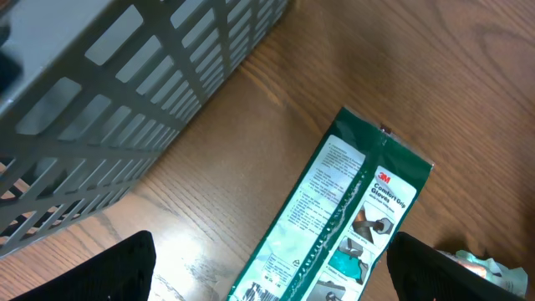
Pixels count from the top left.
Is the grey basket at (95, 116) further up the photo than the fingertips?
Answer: Yes.
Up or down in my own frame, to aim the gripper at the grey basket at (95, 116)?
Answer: In the gripper's frame, the vertical direction toward the grey basket at (95, 116) is up.
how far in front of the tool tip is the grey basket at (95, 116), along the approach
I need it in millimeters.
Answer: It's 51 mm.
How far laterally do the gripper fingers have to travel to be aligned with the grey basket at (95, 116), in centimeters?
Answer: Roughly 8.2 cm to the left for the grey basket at (95, 116).
